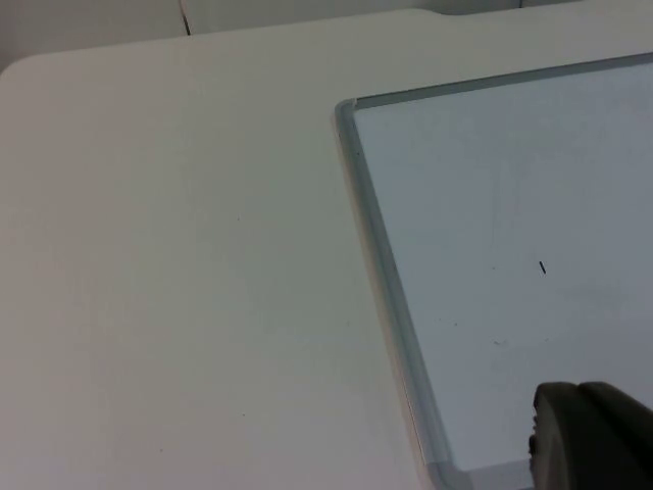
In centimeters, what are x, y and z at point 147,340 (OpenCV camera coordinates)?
(-13.0, 6.0, 44.6)

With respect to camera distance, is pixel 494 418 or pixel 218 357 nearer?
pixel 494 418

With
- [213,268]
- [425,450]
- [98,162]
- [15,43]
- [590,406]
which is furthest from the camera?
[15,43]

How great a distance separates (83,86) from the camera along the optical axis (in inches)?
25.87

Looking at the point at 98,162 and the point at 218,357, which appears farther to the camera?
the point at 98,162

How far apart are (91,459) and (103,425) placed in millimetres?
23

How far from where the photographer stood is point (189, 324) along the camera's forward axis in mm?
454

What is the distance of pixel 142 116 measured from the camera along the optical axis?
2.026 ft

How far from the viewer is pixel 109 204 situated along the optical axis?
1.767 ft

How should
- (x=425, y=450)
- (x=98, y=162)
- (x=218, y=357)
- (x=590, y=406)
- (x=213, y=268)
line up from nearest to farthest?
(x=590, y=406)
(x=425, y=450)
(x=218, y=357)
(x=213, y=268)
(x=98, y=162)

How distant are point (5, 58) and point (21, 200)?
26.6 centimetres

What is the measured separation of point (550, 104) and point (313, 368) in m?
0.348

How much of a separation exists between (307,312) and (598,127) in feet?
1.050

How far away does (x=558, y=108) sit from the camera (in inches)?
23.05

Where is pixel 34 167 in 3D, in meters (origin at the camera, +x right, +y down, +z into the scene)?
(-0.270, -0.080, 0.575)

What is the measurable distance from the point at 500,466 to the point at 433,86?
15.02 inches

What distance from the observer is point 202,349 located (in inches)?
17.29

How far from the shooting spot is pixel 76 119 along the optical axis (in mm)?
619

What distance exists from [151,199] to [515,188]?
308 millimetres

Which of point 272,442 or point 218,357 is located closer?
point 272,442

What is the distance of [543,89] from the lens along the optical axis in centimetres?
60.5

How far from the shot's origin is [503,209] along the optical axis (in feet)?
1.660

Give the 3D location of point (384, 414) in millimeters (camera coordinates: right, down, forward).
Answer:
(34, 102, 401)
